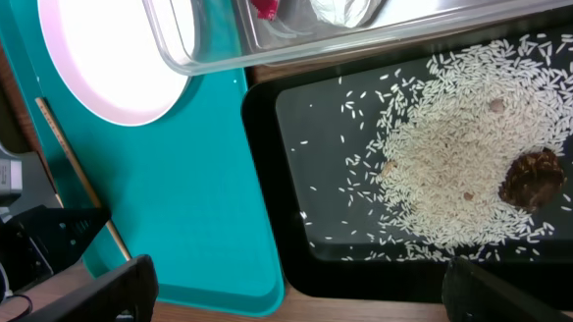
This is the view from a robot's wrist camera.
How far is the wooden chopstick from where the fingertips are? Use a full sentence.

The Euclidean distance from the gripper fingertips to the wooden chopstick is 0.431 m.

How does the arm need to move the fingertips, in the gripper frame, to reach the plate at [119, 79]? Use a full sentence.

To land the fingertips on the plate at [119, 79], translate the gripper 0.188 m left, 0.008 m up and 0.258 m forward.

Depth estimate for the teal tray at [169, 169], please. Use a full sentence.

From the lens, the teal tray at [169, 169] is about 0.344 m away.

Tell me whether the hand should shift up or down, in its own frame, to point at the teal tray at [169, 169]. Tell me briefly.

It's down in the gripper's frame.

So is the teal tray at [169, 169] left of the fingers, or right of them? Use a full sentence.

The lateral correction needed for the teal tray at [169, 169] is to the left.

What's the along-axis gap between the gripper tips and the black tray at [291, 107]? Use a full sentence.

Measured along the approach axis, the fingertips are short of the black tray at [291, 107] by 0.193 m.

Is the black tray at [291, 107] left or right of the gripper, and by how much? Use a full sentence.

Taken left-right from the claw, the black tray at [291, 107] is located 0.007 m left.

